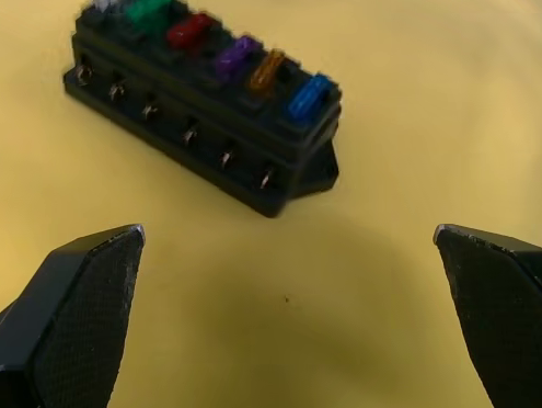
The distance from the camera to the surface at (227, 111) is 139 millimetres.
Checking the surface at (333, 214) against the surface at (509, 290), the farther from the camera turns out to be the surface at (333, 214).
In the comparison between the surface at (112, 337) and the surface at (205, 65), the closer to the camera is the surface at (112, 337).
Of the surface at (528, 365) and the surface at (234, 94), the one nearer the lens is the surface at (528, 365).
